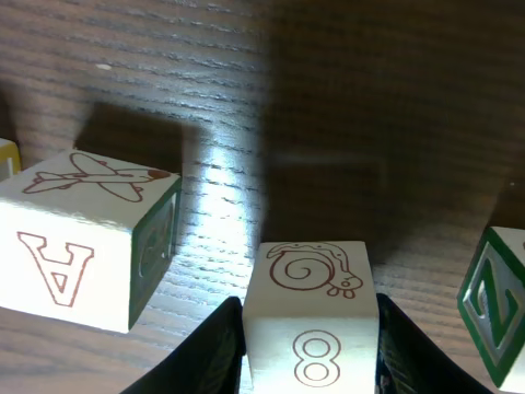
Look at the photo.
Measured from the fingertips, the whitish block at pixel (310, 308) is two centimetres away.
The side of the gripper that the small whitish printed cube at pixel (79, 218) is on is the left.
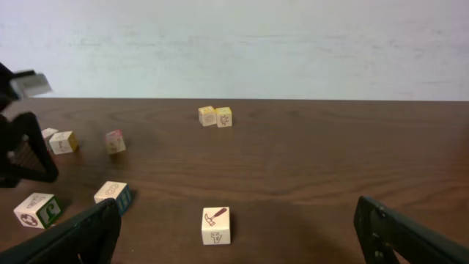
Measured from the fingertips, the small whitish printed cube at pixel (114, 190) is twenty-five centimetres away.
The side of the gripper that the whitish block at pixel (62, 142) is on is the left.
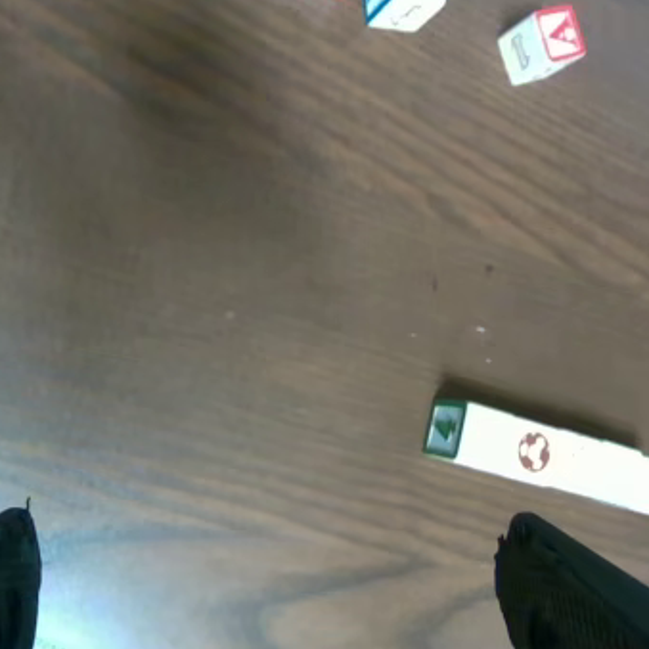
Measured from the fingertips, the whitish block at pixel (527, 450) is twenty-five centimetres away.
